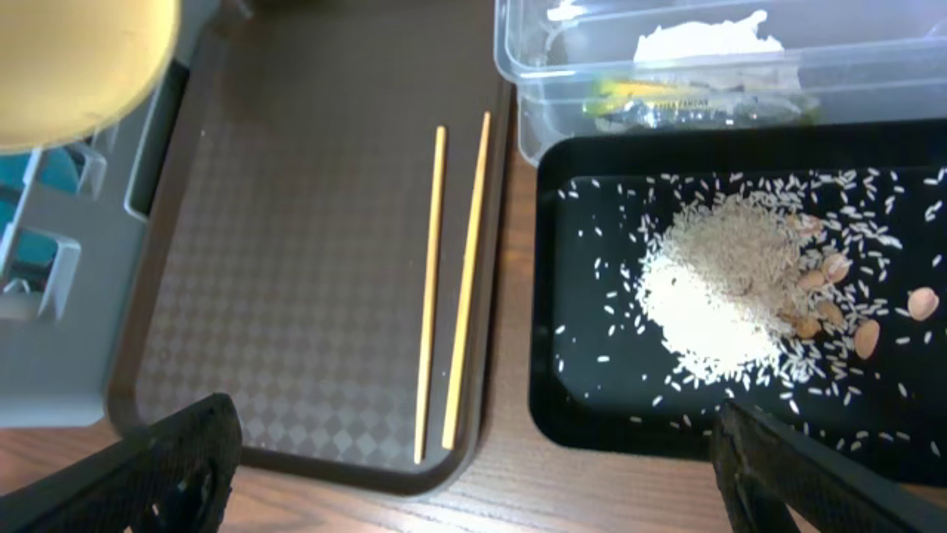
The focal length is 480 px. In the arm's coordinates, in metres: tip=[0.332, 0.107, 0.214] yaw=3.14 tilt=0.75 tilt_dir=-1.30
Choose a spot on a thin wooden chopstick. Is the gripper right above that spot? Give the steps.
Thin wooden chopstick: pixel (459, 356)
Going straight down, the gripper lands at: (557, 419)
Offset right in the image ≈ -0.062 m
Offset up in the image ≈ 0.040 m
Image right, in the arm's axes = (cos(yaw), sin(yaw)) = (cos(3.14), sin(3.14)) = (-1.000, 0.002)
Image up, in the arm's axes = (-sin(yaw), cos(yaw)) = (-0.002, -1.000)
Move = offset right × image right + offset up × image up = -0.062 × (-1.000, 0.002) + 0.040 × (-0.002, -1.000) = (0.062, -0.040) m
New position = tip + move = (0.332, 0.107) + (0.062, -0.040) = (0.394, 0.067) m
Distance to move = √(0.062² + (-0.040)²) = 0.074 m
Lined up (within 0.02 m)? 0.074 ≥ 0.02, so no
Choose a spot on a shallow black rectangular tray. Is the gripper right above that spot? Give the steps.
Shallow black rectangular tray: pixel (589, 394)
Going straight down, the gripper lands at: (557, 419)
Offset right in the image ≈ 0.020 m
Offset up in the image ≈ 0.015 m
Image right, in the arm's axes = (cos(yaw), sin(yaw)) = (cos(3.14), sin(3.14)) = (-1.000, 0.002)
Image up, in the arm's axes = (-sin(yaw), cos(yaw)) = (-0.002, -1.000)
Move = offset right × image right + offset up × image up = 0.020 × (-1.000, 0.002) + 0.015 × (-0.002, -1.000) = (-0.020, -0.015) m
New position = tip + move = (0.332, 0.107) + (-0.020, -0.015) = (0.312, 0.092) m
Distance to move = √((-0.020)² + (-0.015)²) = 0.025 m
Lined up (within 0.02 m)? 0.025 ≥ 0.02, so no
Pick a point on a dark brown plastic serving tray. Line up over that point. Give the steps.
Dark brown plastic serving tray: pixel (274, 320)
Going straight down, the gripper lands at: (557, 419)
Offset right in the image ≈ -0.209 m
Offset up in the image ≈ 0.070 m
Image right, in the arm's axes = (cos(yaw), sin(yaw)) = (cos(3.14), sin(3.14)) = (-1.000, 0.002)
Image up, in the arm's axes = (-sin(yaw), cos(yaw)) = (-0.002, -1.000)
Move = offset right × image right + offset up × image up = -0.209 × (-1.000, 0.002) + 0.070 × (-0.002, -1.000) = (0.209, -0.070) m
New position = tip + move = (0.332, 0.107) + (0.209, -0.070) = (0.541, 0.037) m
Distance to move = √(0.209² + (-0.070)²) = 0.220 m
Already lined up (within 0.02 m)? 0.220 ≥ 0.02, so no
